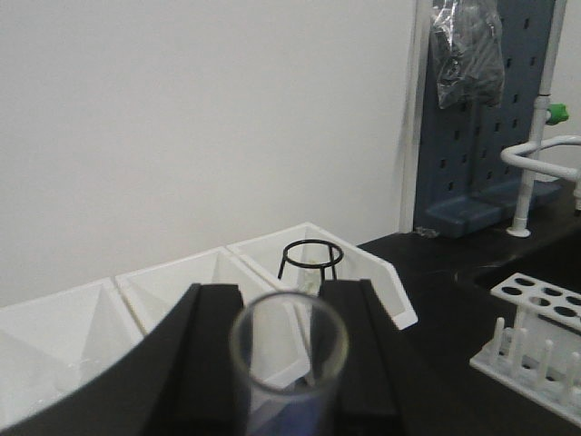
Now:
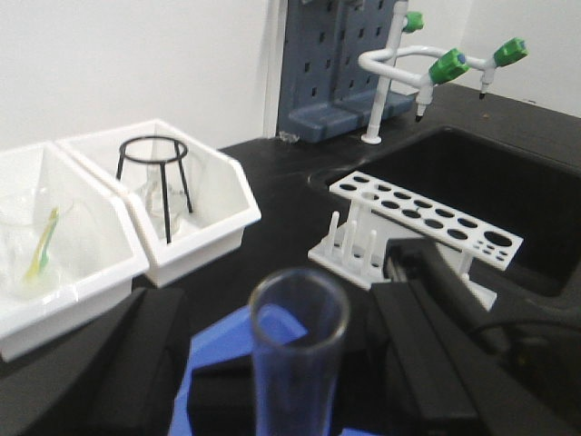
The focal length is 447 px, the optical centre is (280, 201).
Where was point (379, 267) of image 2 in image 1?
[555, 381]
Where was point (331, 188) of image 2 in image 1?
[493, 291]
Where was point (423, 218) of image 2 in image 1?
out of view
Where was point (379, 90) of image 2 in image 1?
[524, 182]
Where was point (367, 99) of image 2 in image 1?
[508, 190]
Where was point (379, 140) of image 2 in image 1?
[527, 233]
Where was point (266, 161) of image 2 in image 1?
[407, 257]
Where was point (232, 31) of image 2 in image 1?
[371, 138]
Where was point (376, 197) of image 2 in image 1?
[546, 302]
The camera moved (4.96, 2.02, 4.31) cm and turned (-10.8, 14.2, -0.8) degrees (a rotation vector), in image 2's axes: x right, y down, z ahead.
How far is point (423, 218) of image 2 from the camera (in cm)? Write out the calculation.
Same point in image 1: out of view, so can't triangulate
Depth ~ 53.5 cm
